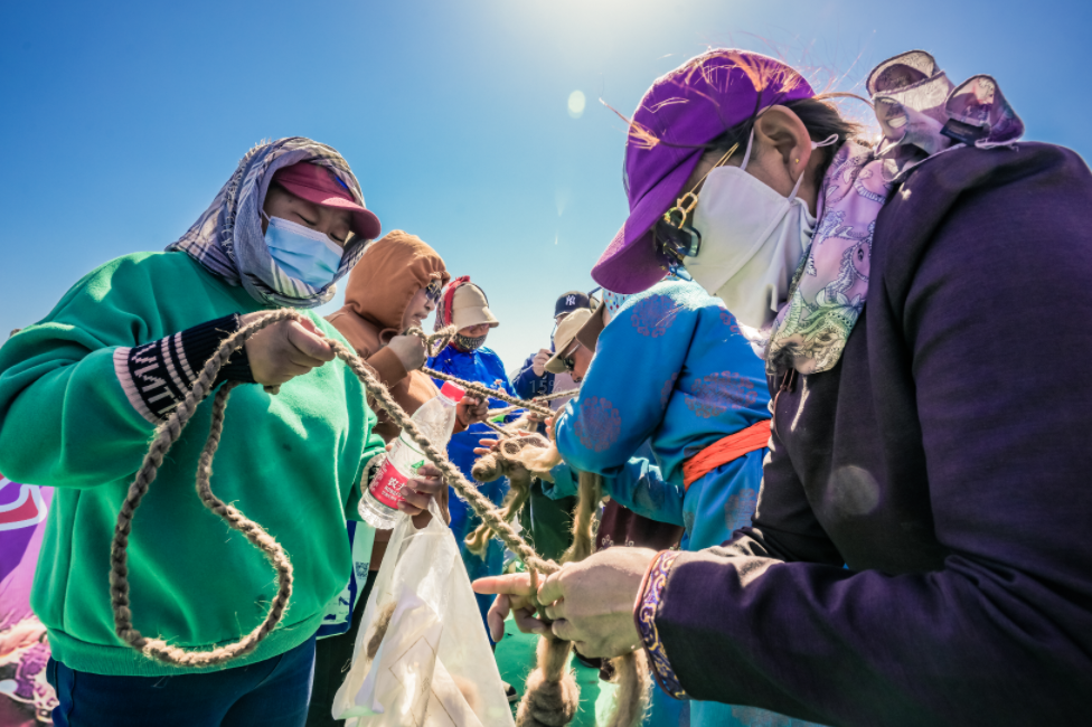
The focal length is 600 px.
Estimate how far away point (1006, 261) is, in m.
0.38
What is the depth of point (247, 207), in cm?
89.5
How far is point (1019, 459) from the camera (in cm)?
35.6
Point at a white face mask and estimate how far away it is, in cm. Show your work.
Pixel: (749, 242)
Edge pixels: (746, 324), (753, 132)
Apparent size = √((753 − 746)² + (324 − 132)²) = 192 px
Physical size ≈ 20.0 cm
Distance = focal length × physical size ÷ apparent size = 600 × 20.0 ÷ 192 = 62.5 cm
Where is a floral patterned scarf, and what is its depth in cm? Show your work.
Pixel: (866, 191)
Edge pixels: (772, 370), (949, 82)
Apparent size = √((949 − 772)² + (370 − 82)²) = 338 px
Physical size ≈ 28.5 cm
Distance = focal length × physical size ÷ apparent size = 600 × 28.5 ÷ 338 = 50.6 cm
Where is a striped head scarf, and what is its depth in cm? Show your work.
Pixel: (243, 226)
Edge pixels: (234, 284), (308, 139)
Apparent size = √((308 − 234)² + (284 − 139)²) = 163 px
Physical size ≈ 24.7 cm
Distance = focal length × physical size ÷ apparent size = 600 × 24.7 ÷ 163 = 90.9 cm
